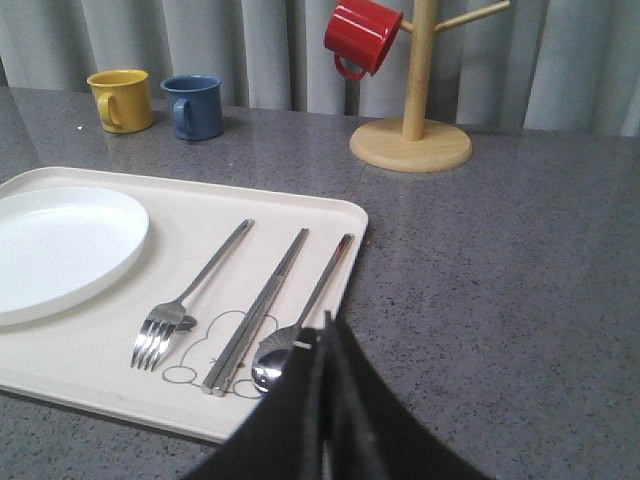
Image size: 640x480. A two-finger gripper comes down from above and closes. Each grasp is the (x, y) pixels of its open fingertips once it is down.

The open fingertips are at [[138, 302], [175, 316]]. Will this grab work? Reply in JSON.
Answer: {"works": false, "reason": "finger_hits_object"}

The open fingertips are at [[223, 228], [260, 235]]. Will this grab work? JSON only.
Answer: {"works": false, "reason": "off_balance"}

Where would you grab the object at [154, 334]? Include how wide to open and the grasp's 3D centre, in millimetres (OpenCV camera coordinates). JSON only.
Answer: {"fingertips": [[190, 276], [222, 282]], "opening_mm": 28, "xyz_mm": [-87, 40, 388]}

